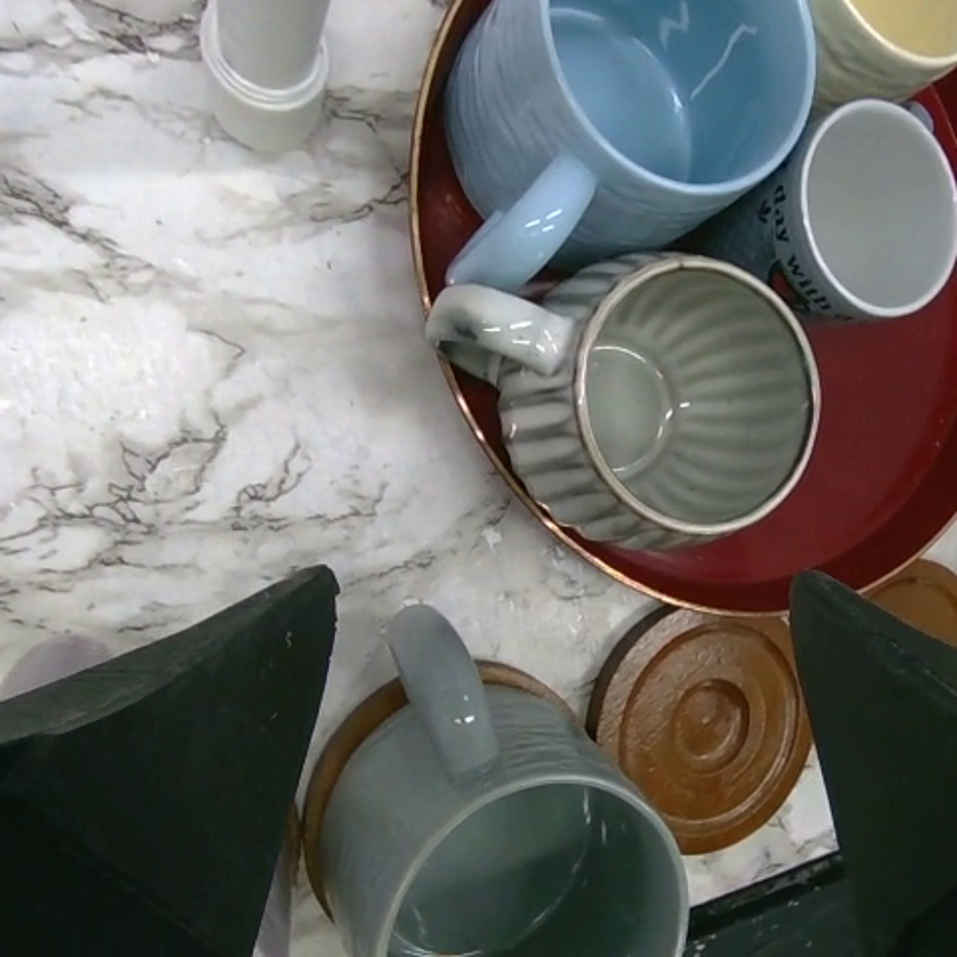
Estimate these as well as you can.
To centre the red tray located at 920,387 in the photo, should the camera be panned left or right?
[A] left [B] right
B

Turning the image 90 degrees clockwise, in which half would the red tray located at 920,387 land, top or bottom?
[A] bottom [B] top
A

